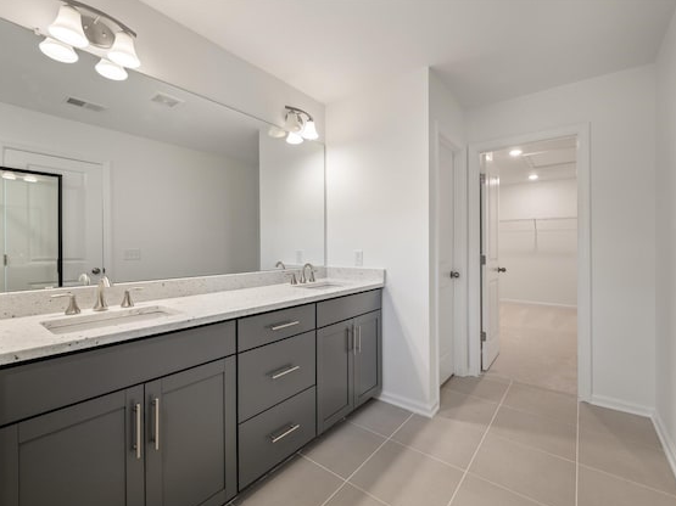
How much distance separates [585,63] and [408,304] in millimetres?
2032

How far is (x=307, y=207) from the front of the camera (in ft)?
8.88

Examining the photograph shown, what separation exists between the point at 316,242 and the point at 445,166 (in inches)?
49.8

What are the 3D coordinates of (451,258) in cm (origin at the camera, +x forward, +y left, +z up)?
(290, -99, -5)

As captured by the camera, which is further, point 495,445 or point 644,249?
point 644,249

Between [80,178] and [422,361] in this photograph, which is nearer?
[80,178]

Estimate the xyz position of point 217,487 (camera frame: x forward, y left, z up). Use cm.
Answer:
(131, 50, -97)

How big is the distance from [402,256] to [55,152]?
2033 millimetres

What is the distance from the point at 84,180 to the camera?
1465 millimetres

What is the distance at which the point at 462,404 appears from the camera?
243cm

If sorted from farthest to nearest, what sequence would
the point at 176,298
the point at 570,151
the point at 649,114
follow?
the point at 570,151
the point at 649,114
the point at 176,298

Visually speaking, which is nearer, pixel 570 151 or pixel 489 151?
pixel 489 151

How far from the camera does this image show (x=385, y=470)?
168 cm

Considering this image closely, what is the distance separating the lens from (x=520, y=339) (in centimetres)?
407

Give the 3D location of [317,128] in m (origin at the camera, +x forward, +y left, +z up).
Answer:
(2.73, 0.18, 1.05)

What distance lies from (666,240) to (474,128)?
159 cm

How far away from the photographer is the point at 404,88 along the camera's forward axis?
235 centimetres

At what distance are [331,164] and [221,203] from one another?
3.53 ft

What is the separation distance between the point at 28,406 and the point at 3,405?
0.06 m

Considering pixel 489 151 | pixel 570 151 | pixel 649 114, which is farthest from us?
pixel 570 151

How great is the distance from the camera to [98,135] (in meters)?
1.52

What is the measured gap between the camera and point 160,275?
174 cm

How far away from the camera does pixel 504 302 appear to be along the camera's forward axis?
6686mm
